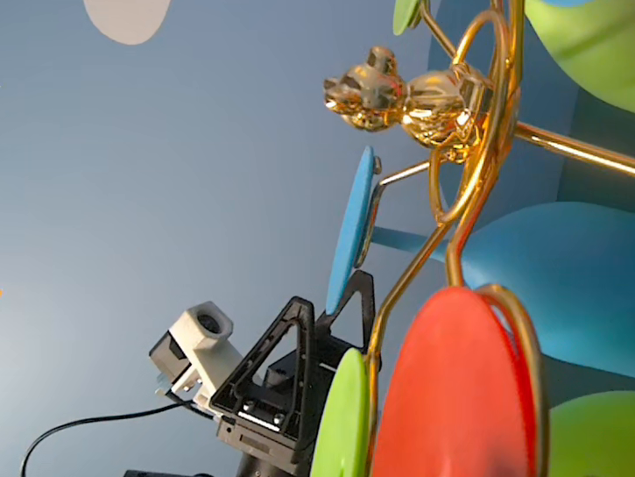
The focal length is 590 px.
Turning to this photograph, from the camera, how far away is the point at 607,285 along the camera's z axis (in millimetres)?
262

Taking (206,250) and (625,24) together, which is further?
(206,250)

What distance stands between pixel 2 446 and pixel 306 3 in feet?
1.897

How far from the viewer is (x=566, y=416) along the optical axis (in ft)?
0.742

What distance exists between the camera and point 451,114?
0.176 m

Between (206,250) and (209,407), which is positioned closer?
(209,407)

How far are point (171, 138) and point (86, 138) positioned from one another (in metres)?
0.084

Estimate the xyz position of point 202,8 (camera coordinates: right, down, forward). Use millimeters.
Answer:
(-126, -257, 754)

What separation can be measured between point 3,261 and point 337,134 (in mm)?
377

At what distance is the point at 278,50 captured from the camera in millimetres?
764

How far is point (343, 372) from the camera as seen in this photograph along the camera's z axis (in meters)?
0.235

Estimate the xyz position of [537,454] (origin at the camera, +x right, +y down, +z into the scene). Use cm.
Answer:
(3.1, 2.9, 8.2)

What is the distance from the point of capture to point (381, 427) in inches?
5.74

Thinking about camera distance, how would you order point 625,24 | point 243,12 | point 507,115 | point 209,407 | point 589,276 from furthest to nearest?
point 243,12 → point 209,407 → point 589,276 → point 625,24 → point 507,115

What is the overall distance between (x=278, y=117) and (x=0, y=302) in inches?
13.64

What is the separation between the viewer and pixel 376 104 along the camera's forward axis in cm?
17.9

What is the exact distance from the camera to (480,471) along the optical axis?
9.5cm

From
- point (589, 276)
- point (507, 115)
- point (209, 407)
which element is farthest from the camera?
point (209, 407)

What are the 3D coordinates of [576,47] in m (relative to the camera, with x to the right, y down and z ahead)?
(0.122, -0.086, 0.257)

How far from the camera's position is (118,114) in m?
0.769

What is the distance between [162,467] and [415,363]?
0.764m

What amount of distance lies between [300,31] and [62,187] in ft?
1.017

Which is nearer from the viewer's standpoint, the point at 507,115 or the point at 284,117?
the point at 507,115
